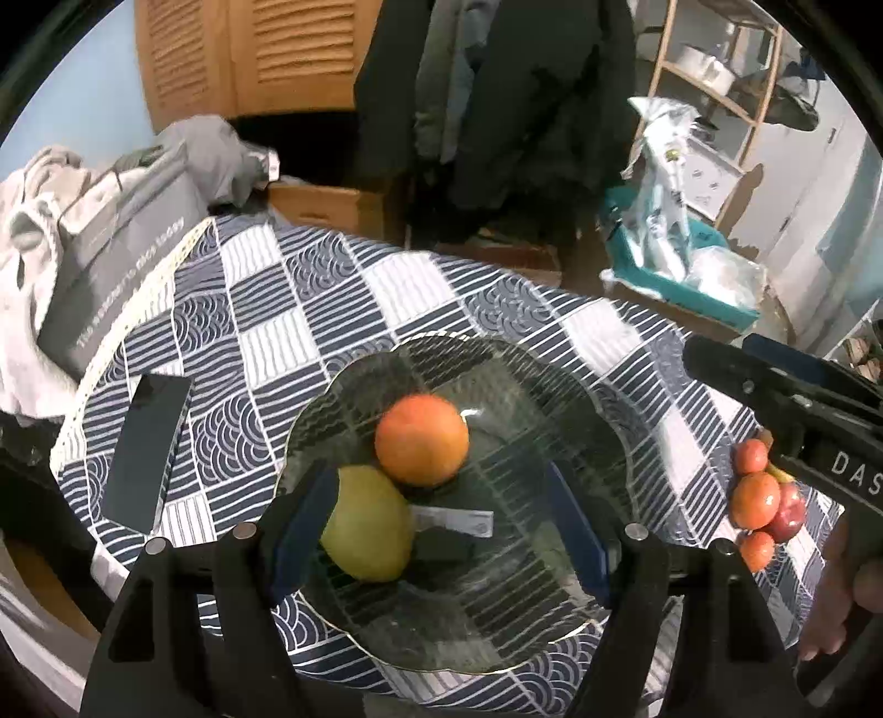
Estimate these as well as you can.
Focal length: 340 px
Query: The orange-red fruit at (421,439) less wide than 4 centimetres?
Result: no
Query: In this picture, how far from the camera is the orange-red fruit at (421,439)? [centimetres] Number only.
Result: 21.9
